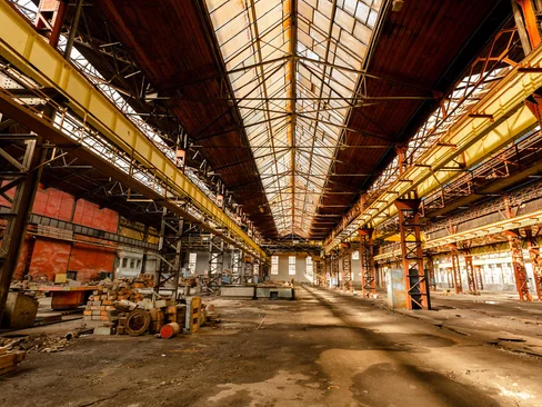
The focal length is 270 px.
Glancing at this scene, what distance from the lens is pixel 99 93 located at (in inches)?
295

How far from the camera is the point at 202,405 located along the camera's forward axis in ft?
12.7

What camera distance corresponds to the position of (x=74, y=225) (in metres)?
28.2

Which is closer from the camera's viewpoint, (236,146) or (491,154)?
(491,154)

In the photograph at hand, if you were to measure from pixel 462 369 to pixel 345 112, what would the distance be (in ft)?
36.9

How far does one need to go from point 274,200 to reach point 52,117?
23272mm

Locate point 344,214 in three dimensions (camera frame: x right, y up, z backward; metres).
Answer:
(7.87, -1.09, -28.19)

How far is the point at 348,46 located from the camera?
33.5ft

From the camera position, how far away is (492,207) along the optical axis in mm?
20079

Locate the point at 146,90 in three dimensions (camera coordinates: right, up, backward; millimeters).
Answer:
(-5097, 4672, -11644)

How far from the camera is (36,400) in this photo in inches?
165

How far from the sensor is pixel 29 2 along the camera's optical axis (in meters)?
11.7

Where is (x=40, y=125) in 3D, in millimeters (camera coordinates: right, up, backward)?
(-4358, 1500, -5532)

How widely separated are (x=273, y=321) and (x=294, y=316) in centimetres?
186

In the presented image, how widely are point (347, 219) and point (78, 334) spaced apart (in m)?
22.1

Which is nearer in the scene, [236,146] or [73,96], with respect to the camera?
[73,96]

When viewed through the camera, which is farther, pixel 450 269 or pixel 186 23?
pixel 450 269

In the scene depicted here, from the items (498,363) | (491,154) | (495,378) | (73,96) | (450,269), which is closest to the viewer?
(495,378)

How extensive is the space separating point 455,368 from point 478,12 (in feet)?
30.9

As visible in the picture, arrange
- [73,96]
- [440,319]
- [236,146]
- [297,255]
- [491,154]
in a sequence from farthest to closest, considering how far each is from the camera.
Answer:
[297,255]
[236,146]
[440,319]
[491,154]
[73,96]

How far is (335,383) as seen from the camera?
4521mm

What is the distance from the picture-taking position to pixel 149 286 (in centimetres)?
2271

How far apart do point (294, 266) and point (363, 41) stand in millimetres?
47582
